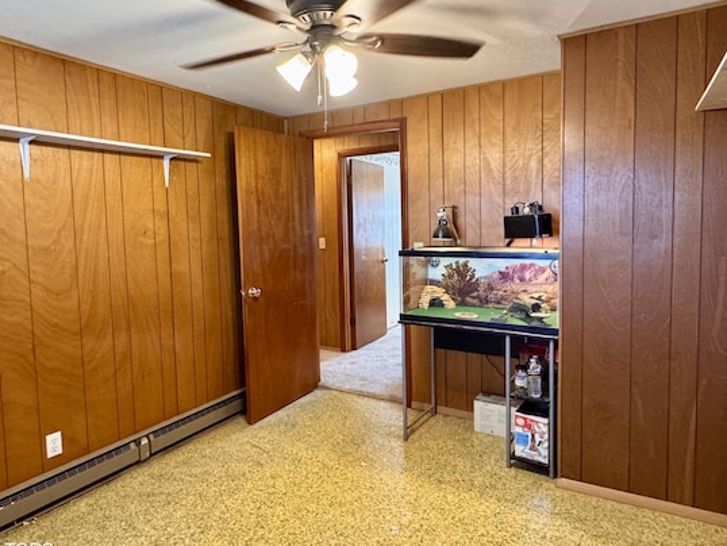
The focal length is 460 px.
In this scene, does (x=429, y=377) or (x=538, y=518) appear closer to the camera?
(x=538, y=518)

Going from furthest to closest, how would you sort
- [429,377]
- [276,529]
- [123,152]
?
1. [429,377]
2. [123,152]
3. [276,529]

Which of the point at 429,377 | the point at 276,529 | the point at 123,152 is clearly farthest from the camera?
the point at 429,377

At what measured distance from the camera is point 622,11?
2.03m

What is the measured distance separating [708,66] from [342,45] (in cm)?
161

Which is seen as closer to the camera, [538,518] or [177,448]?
[538,518]

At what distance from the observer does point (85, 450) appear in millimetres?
2499

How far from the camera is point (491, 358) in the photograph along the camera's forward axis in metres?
3.22

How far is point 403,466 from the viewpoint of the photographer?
8.88ft

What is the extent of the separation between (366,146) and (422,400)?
2.49 meters

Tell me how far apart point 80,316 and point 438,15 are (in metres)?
2.33

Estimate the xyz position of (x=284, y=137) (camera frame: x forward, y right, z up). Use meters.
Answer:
(3.51, -0.61, 1.05)

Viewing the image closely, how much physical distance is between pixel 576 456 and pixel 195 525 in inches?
75.4

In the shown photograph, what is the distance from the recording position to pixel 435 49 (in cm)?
185

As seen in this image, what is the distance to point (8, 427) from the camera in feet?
7.12

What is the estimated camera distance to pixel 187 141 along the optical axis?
300cm

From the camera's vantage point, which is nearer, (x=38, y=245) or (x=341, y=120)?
(x=38, y=245)

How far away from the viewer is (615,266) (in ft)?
7.49

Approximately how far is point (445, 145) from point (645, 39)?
1.33 meters

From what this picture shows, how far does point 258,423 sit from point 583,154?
267cm

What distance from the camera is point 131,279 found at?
269cm

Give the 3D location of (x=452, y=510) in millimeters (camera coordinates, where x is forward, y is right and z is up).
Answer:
(2305, 426, -1145)

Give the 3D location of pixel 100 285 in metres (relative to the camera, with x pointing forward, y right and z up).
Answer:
(2.53, -1.46, -0.07)
